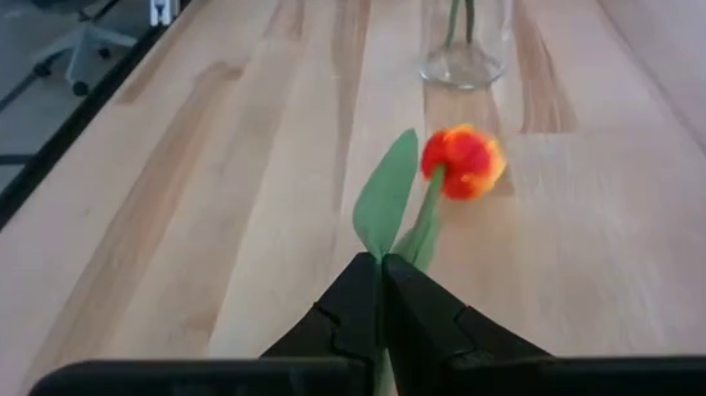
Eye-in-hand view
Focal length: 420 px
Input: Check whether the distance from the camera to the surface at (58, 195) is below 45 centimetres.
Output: Yes.
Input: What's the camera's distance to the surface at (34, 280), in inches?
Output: 7.9
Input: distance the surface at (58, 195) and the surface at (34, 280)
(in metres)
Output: 0.060
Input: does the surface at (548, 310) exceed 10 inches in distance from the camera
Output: No.
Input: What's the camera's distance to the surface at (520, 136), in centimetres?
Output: 23.7
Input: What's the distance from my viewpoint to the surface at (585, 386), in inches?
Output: 1.4
